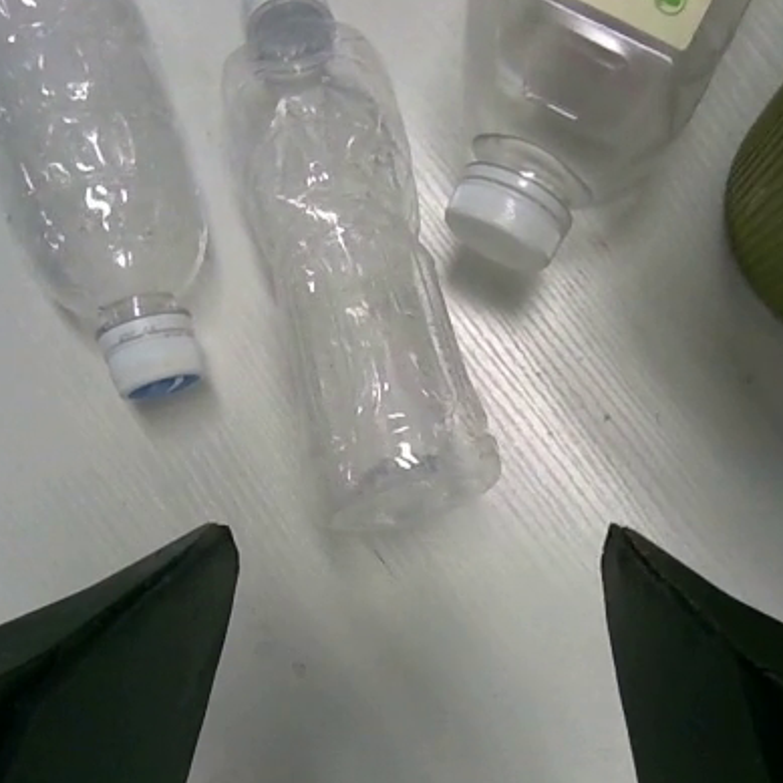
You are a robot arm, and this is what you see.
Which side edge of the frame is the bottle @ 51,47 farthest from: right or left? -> right
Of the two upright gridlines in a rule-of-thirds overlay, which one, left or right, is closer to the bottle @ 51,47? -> left
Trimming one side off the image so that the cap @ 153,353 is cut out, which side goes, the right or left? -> left
